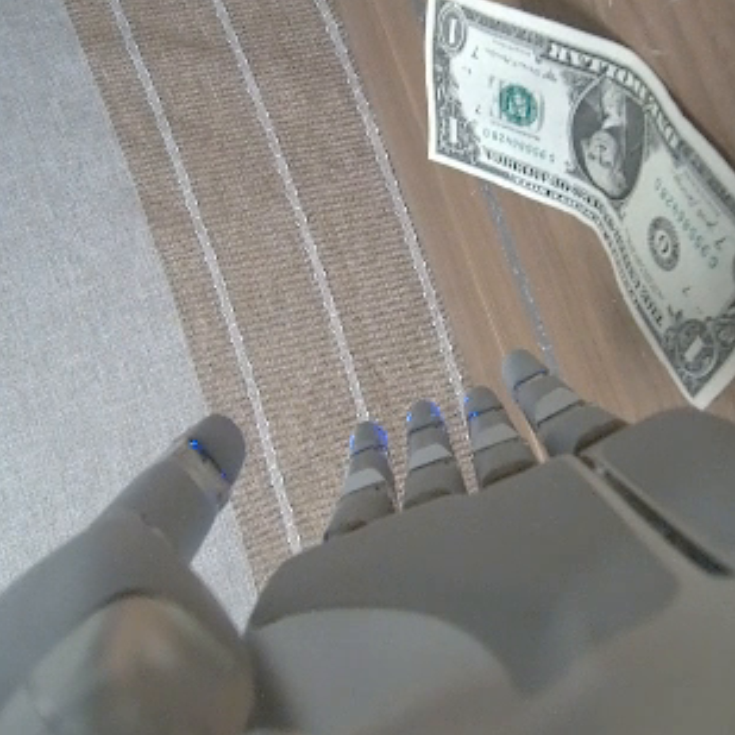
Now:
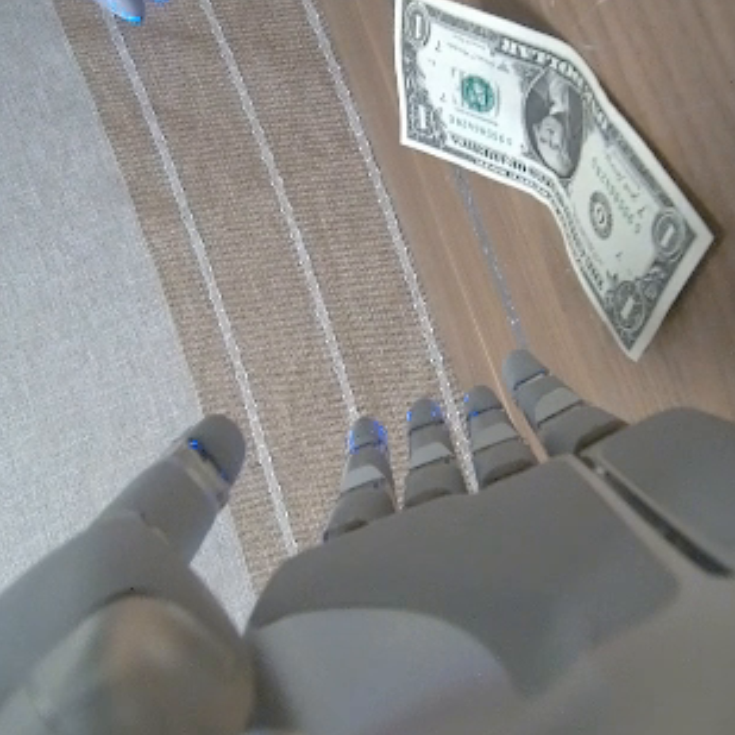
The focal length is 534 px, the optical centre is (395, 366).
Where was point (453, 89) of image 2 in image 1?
[490, 100]
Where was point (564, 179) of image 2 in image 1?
[616, 200]
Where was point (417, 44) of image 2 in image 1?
[451, 50]
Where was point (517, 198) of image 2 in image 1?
[557, 219]
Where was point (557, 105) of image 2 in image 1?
[612, 118]
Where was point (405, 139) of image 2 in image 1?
[433, 153]
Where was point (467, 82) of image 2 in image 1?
[507, 92]
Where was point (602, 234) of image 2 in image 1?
[665, 265]
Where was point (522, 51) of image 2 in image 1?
[573, 57]
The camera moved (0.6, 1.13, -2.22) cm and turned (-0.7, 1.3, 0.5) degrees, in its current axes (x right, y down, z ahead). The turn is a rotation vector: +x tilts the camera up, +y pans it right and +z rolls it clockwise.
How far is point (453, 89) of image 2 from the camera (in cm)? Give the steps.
Match in image 1: (490, 100)
Lens distortion: small, but non-square pixels can throw off triangulation
Estimated depth ~ 21.7 cm
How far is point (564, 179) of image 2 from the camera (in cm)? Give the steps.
Match in image 1: (616, 200)
Lens distortion: small, but non-square pixels can throw off triangulation
Estimated depth ~ 21.0 cm
